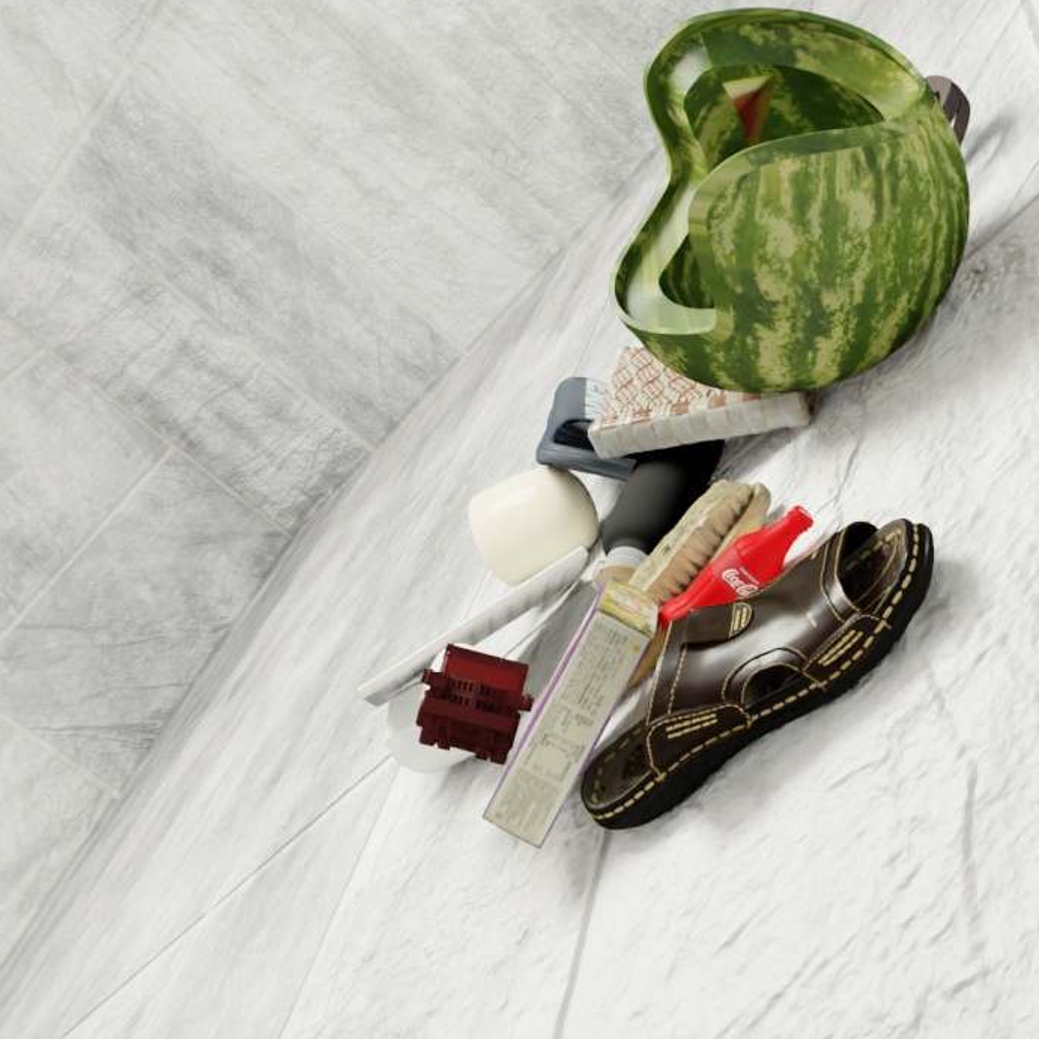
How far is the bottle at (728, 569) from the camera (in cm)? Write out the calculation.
Endpoints: (661, 623), (811, 516)
Physical size ≈ 11.8 cm
Apparent size = √((811 - 661)² + (623 - 516)²) = 184 px
Focal length ≈ 1380 px
Distance = focal length × physical size / apparent size = 1380 × 11.8 / 184 = 88.5 cm
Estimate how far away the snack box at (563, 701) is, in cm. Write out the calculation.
Endpoints: (639, 591), (506, 833)
Physical size ≈ 17.2 cm
Apparent size = √((639 - 506)² + (833 - 591)²) = 276 px
Distance = focal length × physical size / apparent size = 1380 × 17.2 / 276 = 86.0 cm
